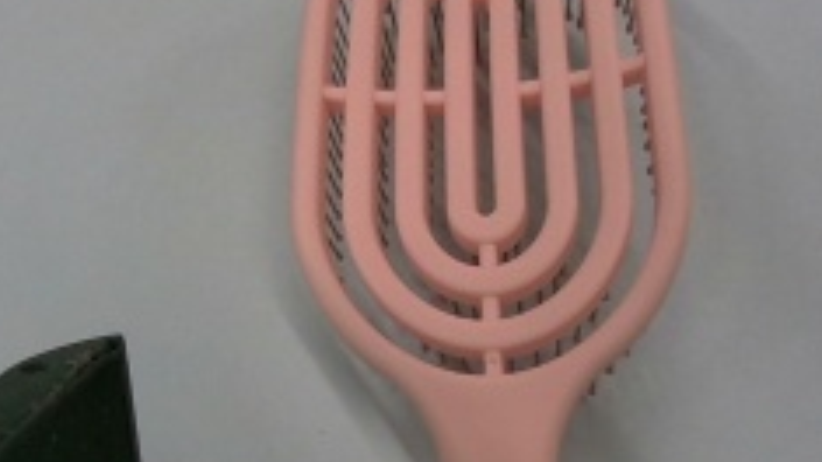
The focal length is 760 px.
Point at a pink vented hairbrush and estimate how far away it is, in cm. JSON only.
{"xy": [491, 176], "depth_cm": 14.3}
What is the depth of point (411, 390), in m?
0.134
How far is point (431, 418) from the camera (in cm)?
13.2
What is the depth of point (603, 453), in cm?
15.3
